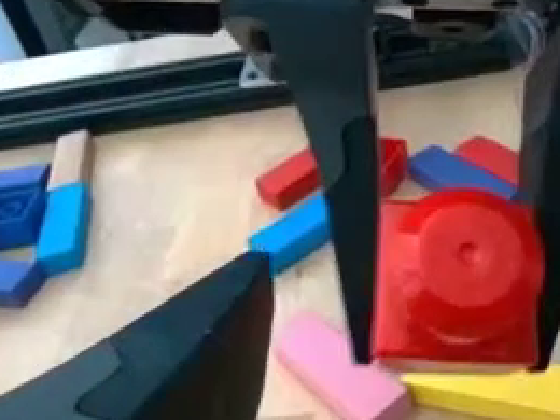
What is the distance between the camera and the blue rectangular brick at (294, 238)?

The camera sees the blue rectangular brick at (294, 238) at a depth of 386 millimetres.

Would you mind estimating how wide the red block at (462, 253) is?

The physical width of the red block at (462, 253) comes out to 27 millimetres.

